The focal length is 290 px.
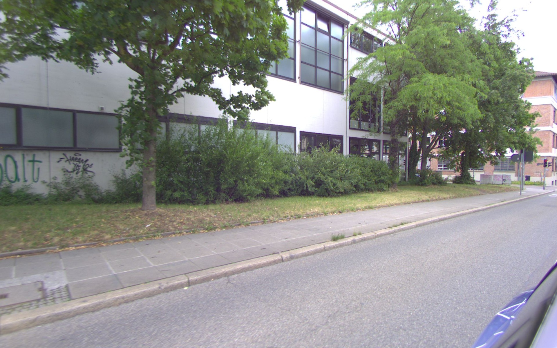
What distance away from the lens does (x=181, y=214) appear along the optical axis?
22.7ft

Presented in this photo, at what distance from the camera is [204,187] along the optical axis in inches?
372

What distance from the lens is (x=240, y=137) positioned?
1082 centimetres

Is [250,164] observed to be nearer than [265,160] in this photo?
Yes

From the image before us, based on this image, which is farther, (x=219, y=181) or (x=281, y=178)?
(x=281, y=178)

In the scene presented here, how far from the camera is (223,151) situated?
9353 millimetres

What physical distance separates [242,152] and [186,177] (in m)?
2.16

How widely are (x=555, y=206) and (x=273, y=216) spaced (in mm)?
14553

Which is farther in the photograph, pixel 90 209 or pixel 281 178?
pixel 281 178

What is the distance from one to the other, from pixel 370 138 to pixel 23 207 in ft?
65.5

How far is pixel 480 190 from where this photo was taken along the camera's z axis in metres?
20.4

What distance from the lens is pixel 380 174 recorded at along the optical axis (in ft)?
52.6

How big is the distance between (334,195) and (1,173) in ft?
38.8

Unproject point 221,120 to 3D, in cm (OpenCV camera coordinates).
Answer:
(-181, -166, 984)

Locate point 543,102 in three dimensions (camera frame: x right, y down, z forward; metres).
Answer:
(39.48, -9.64, 42.30)

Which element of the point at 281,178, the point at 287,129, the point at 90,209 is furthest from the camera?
the point at 287,129

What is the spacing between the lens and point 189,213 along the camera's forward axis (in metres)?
6.99

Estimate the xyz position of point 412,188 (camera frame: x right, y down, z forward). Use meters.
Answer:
(8.68, 1.10, 18.11)

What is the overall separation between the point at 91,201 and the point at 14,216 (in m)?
3.17

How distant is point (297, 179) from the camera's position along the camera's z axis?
13.9 m

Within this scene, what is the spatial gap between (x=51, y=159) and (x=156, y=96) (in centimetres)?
594

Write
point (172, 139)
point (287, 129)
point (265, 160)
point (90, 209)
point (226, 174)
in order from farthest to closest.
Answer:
point (287, 129), point (265, 160), point (172, 139), point (226, 174), point (90, 209)

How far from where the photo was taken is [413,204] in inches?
473
